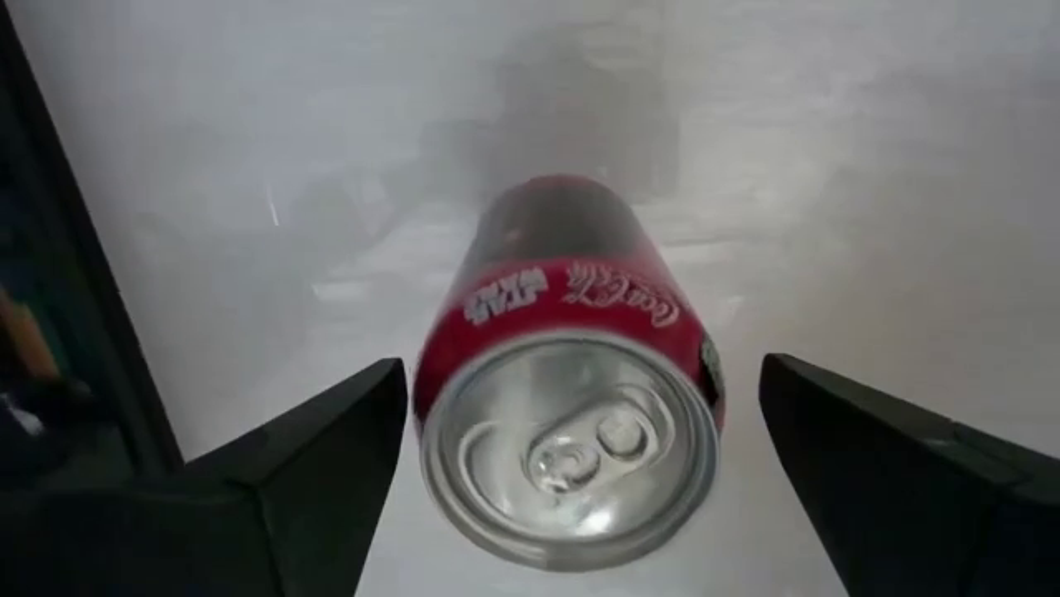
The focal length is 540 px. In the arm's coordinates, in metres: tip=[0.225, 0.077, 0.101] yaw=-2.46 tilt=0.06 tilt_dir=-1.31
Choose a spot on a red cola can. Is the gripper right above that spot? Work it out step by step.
Red cola can: pixel (568, 400)
Where the gripper would land: (582, 391)
Error right in the picture ≈ -0.004 m
Error up in the picture ≈ 0.005 m
Picture right, in the arm's axes = (cos(yaw), sin(yaw)) = (cos(-2.46), sin(-2.46)) = (-0.777, -0.630)
Picture up, in the arm's axes = (-sin(yaw), cos(yaw)) = (0.630, -0.777)
Move = error right · picture right + error up · picture up = -0.004 · (-0.777, -0.630) + 0.005 · (0.630, -0.777) = (0.006, -0.001) m
Goal = tip + move = (0.225, 0.077) + (0.006, -0.001) = (0.231, 0.076) m
Length of the move = √(0.006² + (-0.001)²) = 0.006 m
Lined up (within 0.02 m)? 0.006 < 0.02, so yes
